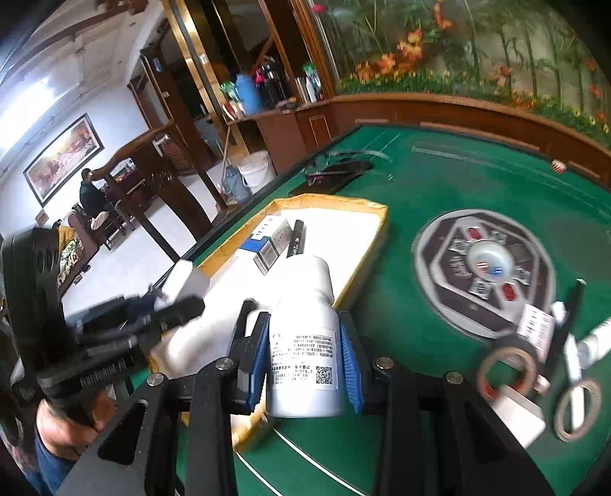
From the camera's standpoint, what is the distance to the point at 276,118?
1.385 metres

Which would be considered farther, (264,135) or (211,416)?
(264,135)

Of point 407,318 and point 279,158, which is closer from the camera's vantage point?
point 407,318

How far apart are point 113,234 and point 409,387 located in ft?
13.804

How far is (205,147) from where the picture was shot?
3.095 metres

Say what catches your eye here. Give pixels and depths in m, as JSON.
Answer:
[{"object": "green table", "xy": [401, 316], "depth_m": 0.206}, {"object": "round grey disc", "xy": [485, 263], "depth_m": 0.207}, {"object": "white bottle", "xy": [303, 336], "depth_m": 0.093}]

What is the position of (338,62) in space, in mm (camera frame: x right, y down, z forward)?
(204, -1182, 1055)

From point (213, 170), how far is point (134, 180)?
1.360 meters

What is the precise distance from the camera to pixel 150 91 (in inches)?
107.14

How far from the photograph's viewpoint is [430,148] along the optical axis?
0.415 metres

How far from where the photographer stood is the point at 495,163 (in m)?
0.323

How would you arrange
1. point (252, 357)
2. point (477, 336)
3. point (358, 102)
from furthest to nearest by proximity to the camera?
point (358, 102)
point (477, 336)
point (252, 357)

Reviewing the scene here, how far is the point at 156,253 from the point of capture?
6.817 feet

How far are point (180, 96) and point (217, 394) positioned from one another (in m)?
3.973

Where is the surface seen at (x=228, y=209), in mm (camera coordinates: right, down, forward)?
(-354, -224, 1039)

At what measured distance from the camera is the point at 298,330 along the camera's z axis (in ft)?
0.312

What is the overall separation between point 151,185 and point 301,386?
2.920ft

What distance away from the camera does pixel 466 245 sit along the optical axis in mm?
232
